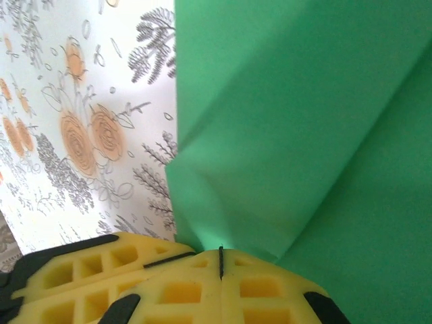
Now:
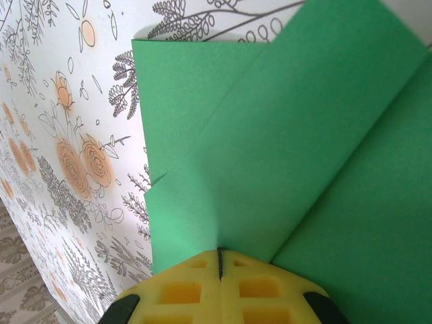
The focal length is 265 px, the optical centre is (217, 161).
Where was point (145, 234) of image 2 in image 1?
[156, 208]
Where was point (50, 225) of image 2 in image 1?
[45, 209]
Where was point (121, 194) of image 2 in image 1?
[133, 166]
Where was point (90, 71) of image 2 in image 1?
[109, 33]
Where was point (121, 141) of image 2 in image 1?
[139, 108]
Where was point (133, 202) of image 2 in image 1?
[146, 174]
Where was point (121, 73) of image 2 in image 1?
[146, 34]
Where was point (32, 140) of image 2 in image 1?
[31, 117]
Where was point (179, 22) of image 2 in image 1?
out of view
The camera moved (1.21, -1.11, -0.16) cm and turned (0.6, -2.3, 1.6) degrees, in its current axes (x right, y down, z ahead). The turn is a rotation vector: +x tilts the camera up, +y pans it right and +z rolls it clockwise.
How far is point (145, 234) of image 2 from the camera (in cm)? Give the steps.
Same point in image 1: (156, 208)
Lens distortion: small
With the camera's turn undone = (156, 208) rotated by (-0.6, 2.3, -1.6) degrees = (168, 212)
Shift in x = 168 - 145 = 23 px
Pixels from centre = 168 - 217 = -49 px
Depth = (focal length * move right - pixels from centre * move ahead) / shift = (265 * 1.21 - (-49) * (-0.16)) / 23 = (320.65 - 7.84) / 23 = 312.81 / 23 = 13.6 cm
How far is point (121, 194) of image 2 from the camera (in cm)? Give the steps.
Same point in image 1: (133, 166)
Lens distortion: small
With the camera's turn undone = (133, 166) rotated by (-0.6, 2.3, -1.6) degrees = (145, 171)
Shift in x = 145 - 121 = 24 px
Pixels from centre = 145 - 217 = -72 px
Depth = (focal length * move right - pixels from centre * move ahead) / shift = (265 * 1.21 - (-72) * (-0.16)) / 24 = (320.65 - 11.52) / 24 = 309.13 / 24 = 12.9 cm
